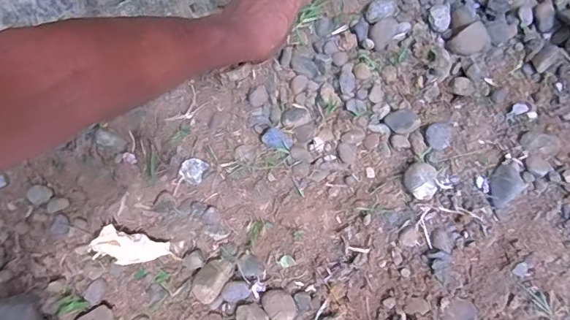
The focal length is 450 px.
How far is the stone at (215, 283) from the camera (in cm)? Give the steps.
Opposite edges: (225, 259), (197, 300)
Real size ≈ 5.4 cm
Size in pixels = √((225 - 197)² + (300 - 259)²) = 50 px
Distance from the camera = focal length × real size / size in pixels = 450 × 5.4 / 50 = 48.6 cm
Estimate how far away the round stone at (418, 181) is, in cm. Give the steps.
Opposite edges: (420, 162), (420, 199)
Real size ≈ 4.6 cm
Size in pixels = 199 - 162 = 37 px
Distance from the camera = focal length × real size / size in pixels = 450 × 4.6 / 37 = 55.9 cm
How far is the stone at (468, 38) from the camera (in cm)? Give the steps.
Opposite edges: (447, 49), (484, 25)
Real size ≈ 5.9 cm
Size in pixels = √((484 - 447)² + (49 - 25)²) = 44 px
Distance from the camera = focal length × real size / size in pixels = 450 × 5.9 / 44 = 60.3 cm
